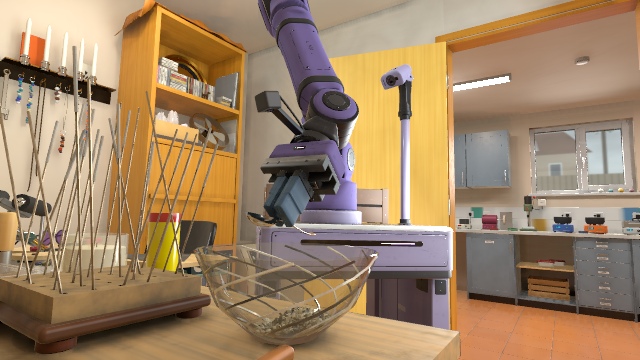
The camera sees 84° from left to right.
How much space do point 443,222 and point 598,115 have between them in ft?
12.004

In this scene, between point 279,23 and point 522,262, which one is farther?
point 522,262

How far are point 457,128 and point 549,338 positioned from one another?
3.052m

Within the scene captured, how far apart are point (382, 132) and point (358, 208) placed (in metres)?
0.841

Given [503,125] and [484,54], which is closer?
[484,54]

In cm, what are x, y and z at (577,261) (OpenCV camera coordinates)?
(277.1, 87.7, 384.3)

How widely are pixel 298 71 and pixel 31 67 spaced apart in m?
1.937

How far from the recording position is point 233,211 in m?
2.454

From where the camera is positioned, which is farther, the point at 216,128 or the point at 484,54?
the point at 484,54

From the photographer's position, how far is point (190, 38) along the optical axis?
7.746ft

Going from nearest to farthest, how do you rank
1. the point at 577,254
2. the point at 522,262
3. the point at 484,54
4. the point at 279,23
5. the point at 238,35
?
the point at 279,23
the point at 238,35
the point at 484,54
the point at 577,254
the point at 522,262

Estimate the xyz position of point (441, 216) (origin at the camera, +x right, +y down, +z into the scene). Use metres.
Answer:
(0.689, 0.207, 2.024)

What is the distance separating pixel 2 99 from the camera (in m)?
1.727

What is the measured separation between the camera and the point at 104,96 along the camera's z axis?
214.6cm

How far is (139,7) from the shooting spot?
2.362 meters

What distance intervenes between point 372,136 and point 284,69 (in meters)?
1.125

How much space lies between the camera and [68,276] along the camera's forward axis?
19.10 inches

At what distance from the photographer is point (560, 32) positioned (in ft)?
8.855

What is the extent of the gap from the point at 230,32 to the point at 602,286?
4.375m

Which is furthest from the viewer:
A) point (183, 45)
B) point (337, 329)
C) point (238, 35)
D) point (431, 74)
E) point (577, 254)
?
point (577, 254)

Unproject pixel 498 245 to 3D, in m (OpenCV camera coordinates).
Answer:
(2.140, 0.785, 4.282)

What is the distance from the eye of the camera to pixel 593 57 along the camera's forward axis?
10.150 feet

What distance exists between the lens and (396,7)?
2396 mm
